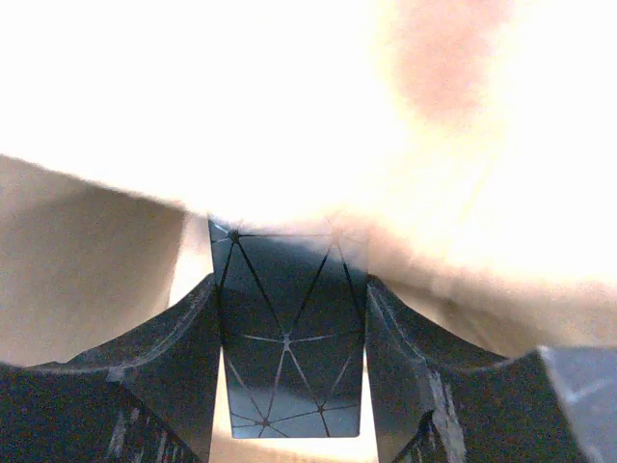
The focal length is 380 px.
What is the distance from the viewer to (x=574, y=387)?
34mm

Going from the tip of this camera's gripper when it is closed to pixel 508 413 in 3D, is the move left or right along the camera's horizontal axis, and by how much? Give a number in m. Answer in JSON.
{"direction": "right", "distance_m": 0.029}

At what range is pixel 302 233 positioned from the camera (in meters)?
0.131

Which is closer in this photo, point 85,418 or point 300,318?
point 85,418

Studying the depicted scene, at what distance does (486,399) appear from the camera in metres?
0.048

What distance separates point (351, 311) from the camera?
0.448ft

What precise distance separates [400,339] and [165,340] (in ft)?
0.175

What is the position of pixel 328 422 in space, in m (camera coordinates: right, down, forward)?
(0.007, 0.074, 0.149)

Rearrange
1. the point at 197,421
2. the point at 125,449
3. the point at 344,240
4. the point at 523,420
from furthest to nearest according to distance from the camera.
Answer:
the point at 344,240
the point at 197,421
the point at 125,449
the point at 523,420

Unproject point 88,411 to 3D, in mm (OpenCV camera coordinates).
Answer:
(-31, 25, 53)

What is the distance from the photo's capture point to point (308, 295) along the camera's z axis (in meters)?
0.134

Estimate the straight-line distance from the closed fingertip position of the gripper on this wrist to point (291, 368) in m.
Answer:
0.032

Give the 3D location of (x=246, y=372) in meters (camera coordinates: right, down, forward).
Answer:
(-0.024, 0.052, 0.142)

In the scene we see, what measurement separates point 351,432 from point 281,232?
0.087 m

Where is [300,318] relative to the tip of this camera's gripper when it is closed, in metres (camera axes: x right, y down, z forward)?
(0.002, 0.011, -0.013)

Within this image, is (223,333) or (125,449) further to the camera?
(223,333)

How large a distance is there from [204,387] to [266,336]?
0.116ft

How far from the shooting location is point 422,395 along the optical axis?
0.065 m

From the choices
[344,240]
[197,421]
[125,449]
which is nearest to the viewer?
[125,449]

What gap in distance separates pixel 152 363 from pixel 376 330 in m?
0.060

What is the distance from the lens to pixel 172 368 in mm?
81

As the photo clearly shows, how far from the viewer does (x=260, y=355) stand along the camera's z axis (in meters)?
0.140

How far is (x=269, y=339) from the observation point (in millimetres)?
138

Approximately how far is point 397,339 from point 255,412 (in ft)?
0.282

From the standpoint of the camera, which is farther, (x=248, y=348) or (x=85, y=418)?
(x=248, y=348)
